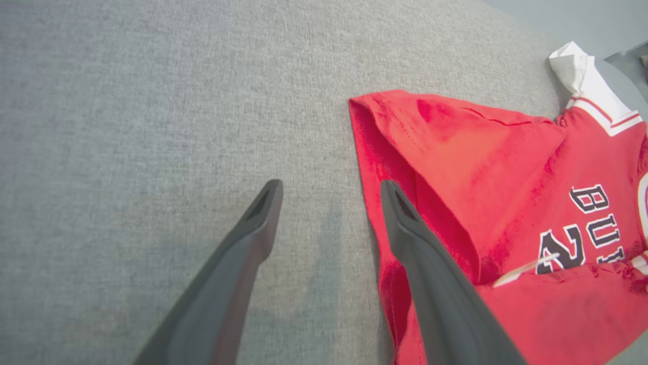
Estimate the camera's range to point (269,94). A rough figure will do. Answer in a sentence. The estimated depth of point (269,94) from the camera is 149 millimetres.
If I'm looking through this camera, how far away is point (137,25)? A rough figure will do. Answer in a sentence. Looking through the camera, point (137,25) is about 135 millimetres away.
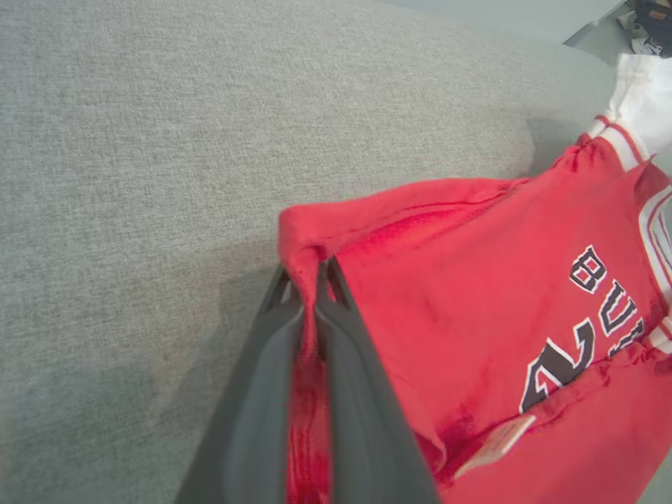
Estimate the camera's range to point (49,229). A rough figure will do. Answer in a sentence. The estimated depth of point (49,229) from the camera is 114 millimetres.
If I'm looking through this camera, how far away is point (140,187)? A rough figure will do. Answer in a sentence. Looking through the camera, point (140,187) is about 134 millimetres away.
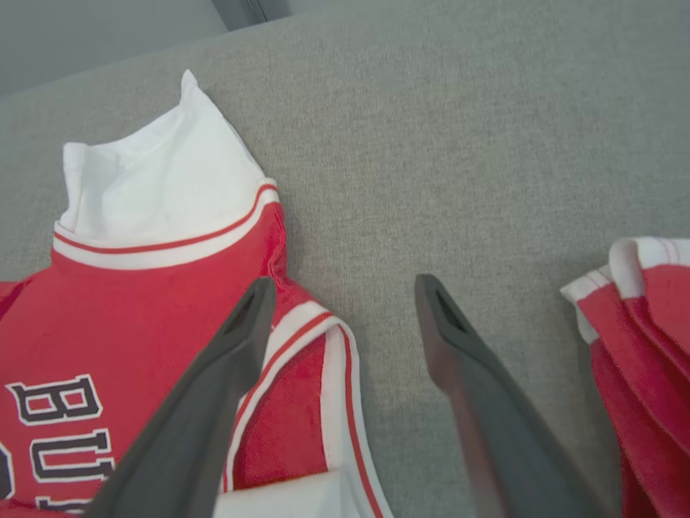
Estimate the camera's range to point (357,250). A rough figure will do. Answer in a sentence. The estimated depth of point (357,250) from the camera is 198 millimetres.
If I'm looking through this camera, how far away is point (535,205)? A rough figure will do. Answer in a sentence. Looking through the camera, point (535,205) is about 193 millimetres away.
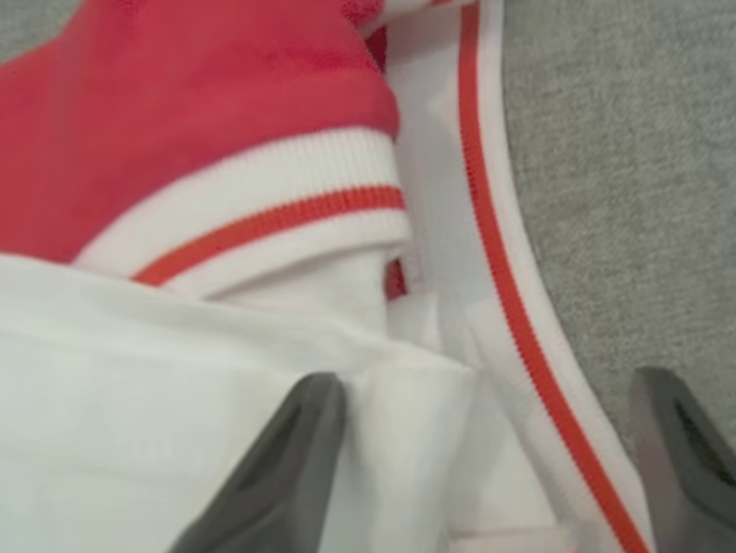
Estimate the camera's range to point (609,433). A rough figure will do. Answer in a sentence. The estimated depth of point (609,433) from the camera is 110 millimetres.
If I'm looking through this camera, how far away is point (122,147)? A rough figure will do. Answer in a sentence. Looking through the camera, point (122,147) is about 120 millimetres away.
